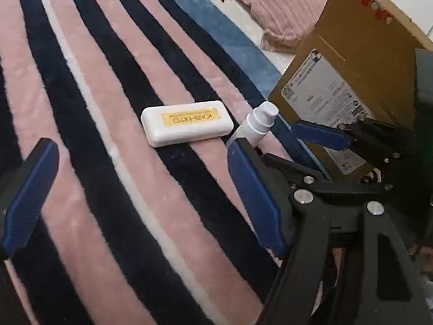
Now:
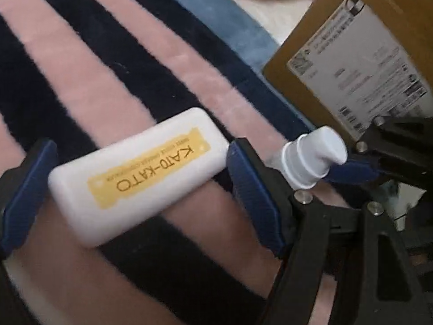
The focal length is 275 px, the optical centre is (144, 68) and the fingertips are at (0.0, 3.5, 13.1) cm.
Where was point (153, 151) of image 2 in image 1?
[192, 111]
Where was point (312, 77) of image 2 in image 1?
[294, 101]
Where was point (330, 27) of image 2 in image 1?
[303, 69]
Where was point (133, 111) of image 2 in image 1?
[186, 97]
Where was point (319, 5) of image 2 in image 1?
[298, 56]
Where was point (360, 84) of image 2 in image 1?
[322, 106]
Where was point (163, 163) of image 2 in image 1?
[196, 117]
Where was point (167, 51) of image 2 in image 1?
[210, 74]
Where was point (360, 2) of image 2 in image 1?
[319, 53]
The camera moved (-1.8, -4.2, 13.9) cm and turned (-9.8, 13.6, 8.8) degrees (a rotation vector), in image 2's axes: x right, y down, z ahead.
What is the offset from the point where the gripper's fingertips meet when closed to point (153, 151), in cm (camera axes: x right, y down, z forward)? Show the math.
In image 1: (192, 111)
Lens distortion: small
With the camera's turn undone = (192, 111) rotated by (9.8, -13.6, -8.8) degrees = (128, 61)
Shift in y = 61 - 151 = -90 px
Pixels from centre = 61 - 68 = -7 px
Depth = (focal length * move down - pixels from centre * move ahead) / shift = (275 * (-4.2) - (-7) * 13.9) / (-90) = (-1155 - (-97.3)) / (-90) = -1057.7 / (-90) = 11.8 cm
Right of the camera = (x - centre x) * depth / focal length = (153 - 144) * 11.8 / 275 = 0.4 cm
Down from the camera = (y - centre y) * depth / focal length = (151 - 68) * 11.8 / 275 = 3.6 cm
Offset = (right, down, depth) - fingertips = (0.4, 3.6, 11.8) - (0.0, 3.5, 13.1) = (0.4, 0.1, -1.3) cm
Between the fingers? yes
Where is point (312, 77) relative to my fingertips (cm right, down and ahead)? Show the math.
In image 1: (294, 101)
Lens distortion: large, but it mostly cancels out here
With the camera's turn undone = (294, 101) rotated by (9.8, -13.6, -8.8) degrees = (217, 36)
Shift in x = 217 - 312 = -95 px
Pixels from centre = 217 - 144 = 73 px
Depth = (focal length * move right - pixels from centre * move ahead) / shift = (275 * (-1.8) - 73 * 13.9) / (-95) = (-495 - 1014.7) / (-95) = -1509.7 / (-95) = 15.9 cm
Right of the camera: about 11.3 cm
Down from the camera: about 0.6 cm
Offset = (right, down, depth) - fingertips = (11.3, 0.6, 15.9) - (0.0, 3.5, 13.1) = (11.3, -2.9, 2.8) cm
Between the fingers? no
